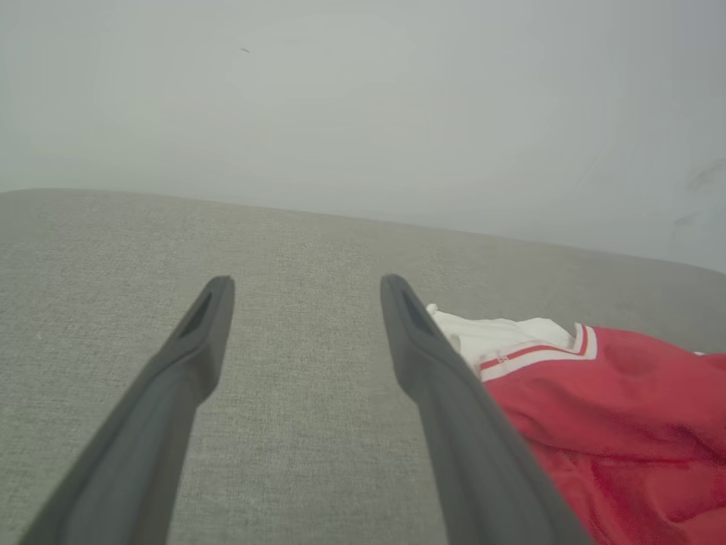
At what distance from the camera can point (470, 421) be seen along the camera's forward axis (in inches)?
2.56

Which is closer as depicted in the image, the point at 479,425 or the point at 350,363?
the point at 479,425

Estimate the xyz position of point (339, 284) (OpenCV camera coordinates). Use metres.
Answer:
(-0.022, 0.011, 0.323)

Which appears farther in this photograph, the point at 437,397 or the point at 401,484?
the point at 401,484

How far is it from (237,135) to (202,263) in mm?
315

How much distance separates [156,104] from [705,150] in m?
0.924

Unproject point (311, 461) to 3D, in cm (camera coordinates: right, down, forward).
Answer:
(-2.7, 10.0, 19.5)

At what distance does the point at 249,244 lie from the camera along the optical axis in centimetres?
35.2

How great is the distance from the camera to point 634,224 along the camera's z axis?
2.458 ft

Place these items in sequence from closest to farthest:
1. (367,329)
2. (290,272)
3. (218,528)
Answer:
(218,528) < (367,329) < (290,272)

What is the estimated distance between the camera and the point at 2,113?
1.525ft

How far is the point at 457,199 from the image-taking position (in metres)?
0.661

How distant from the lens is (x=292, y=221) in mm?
422

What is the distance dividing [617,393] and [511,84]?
503 mm

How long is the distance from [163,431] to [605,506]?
0.785 feet

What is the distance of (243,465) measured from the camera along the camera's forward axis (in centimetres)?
18.4

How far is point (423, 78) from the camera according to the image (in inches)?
21.31

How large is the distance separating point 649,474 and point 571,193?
1.924 feet

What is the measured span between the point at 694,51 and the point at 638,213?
0.276 meters

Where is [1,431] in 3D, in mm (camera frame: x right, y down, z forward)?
(-183, 82, 162)

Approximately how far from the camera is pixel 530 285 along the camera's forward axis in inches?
15.62

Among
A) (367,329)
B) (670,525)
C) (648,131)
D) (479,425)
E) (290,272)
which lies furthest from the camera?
(648,131)

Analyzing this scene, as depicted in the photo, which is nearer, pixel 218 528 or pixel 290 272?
pixel 218 528
